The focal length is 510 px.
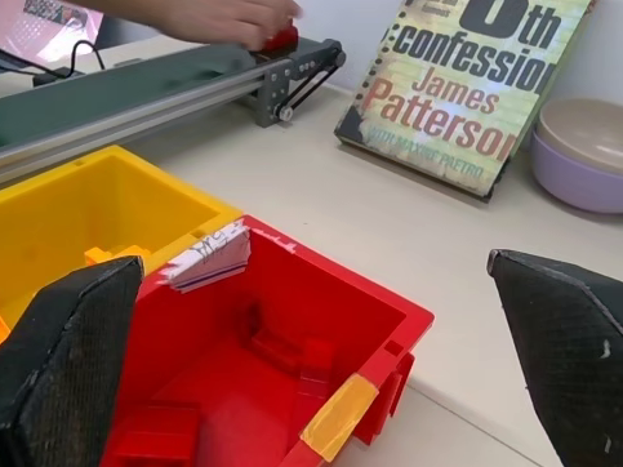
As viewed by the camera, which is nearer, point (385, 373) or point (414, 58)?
point (385, 373)

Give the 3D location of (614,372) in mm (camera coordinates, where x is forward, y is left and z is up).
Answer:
(71, -40, -18)

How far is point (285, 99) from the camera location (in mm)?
582

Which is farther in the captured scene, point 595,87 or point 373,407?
point 595,87

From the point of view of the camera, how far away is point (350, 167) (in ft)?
1.750

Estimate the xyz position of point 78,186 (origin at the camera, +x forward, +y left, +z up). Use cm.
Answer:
(31.0, 14.8, 3.0)

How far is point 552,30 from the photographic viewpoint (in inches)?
19.14

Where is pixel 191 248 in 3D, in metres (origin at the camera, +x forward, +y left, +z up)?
(0.257, 0.062, -0.008)

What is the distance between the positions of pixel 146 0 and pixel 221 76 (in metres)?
0.098

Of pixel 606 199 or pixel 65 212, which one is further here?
pixel 606 199

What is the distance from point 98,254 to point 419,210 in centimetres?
29.4

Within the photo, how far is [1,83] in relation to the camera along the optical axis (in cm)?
58.7

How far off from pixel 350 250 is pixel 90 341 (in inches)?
13.77

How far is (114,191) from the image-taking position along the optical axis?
0.333 meters

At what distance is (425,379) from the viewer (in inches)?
12.31

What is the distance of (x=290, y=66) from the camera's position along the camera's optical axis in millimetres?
567

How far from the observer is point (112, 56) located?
27.79 inches

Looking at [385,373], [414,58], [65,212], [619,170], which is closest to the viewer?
[385,373]

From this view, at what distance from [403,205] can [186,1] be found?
27.4 centimetres

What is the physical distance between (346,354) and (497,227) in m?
0.261

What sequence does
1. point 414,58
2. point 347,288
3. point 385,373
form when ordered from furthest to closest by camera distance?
point 414,58 → point 347,288 → point 385,373

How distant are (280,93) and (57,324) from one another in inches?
20.89

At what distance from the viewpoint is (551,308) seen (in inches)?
3.38
